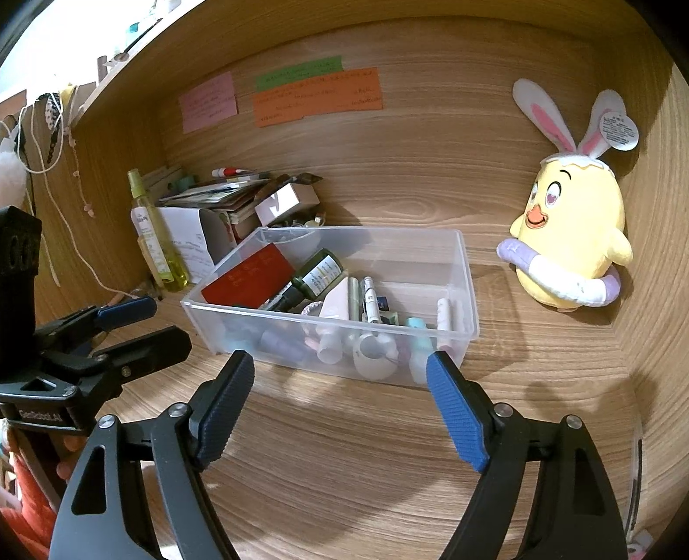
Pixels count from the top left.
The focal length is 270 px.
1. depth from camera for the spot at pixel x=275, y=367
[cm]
Around 25.2cm
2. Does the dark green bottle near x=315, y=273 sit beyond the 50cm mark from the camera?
No
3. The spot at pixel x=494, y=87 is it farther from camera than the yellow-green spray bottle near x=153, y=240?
No
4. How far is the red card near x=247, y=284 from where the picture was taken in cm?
Around 29.4cm
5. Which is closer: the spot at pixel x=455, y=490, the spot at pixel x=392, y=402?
The spot at pixel x=455, y=490
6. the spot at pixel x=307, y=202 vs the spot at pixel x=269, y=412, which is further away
The spot at pixel x=307, y=202
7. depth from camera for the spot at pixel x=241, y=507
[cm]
Around 13.5cm
